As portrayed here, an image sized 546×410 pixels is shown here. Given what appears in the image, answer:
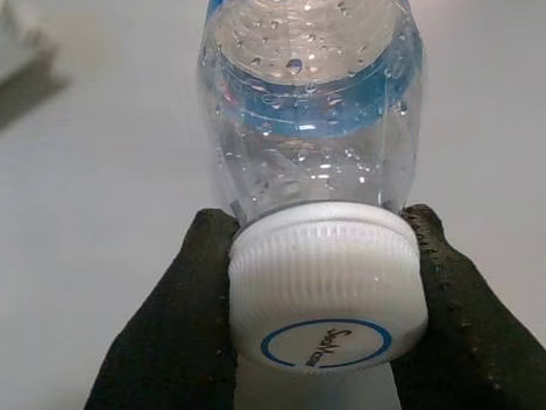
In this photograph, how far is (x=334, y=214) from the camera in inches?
2.74

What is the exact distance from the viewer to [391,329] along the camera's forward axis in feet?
0.226

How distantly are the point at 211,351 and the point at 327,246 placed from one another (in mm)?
21

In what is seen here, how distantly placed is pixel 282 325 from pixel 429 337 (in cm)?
2.2

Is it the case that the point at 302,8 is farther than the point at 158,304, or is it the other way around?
the point at 302,8

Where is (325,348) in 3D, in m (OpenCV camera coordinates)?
(0.008, 0.022, 0.073)

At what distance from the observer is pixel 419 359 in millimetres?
74

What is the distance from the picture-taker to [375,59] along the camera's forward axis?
9.3 cm

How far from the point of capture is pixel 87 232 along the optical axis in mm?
126

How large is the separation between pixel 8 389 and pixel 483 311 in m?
0.095

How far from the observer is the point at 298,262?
6.7 centimetres

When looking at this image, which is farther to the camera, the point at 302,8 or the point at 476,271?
the point at 302,8

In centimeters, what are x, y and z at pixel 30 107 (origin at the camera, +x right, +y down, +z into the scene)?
(-8.4, -3.4, 16.4)

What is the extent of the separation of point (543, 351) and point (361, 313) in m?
0.024

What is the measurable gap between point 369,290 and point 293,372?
2.3 centimetres

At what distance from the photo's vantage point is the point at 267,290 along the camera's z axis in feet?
0.223

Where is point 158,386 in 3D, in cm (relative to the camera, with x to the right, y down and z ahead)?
(-1.4, 2.3, 6.0)

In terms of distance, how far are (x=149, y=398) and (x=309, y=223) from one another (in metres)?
0.031

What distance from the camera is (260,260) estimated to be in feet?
0.229

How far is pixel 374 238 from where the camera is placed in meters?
0.069
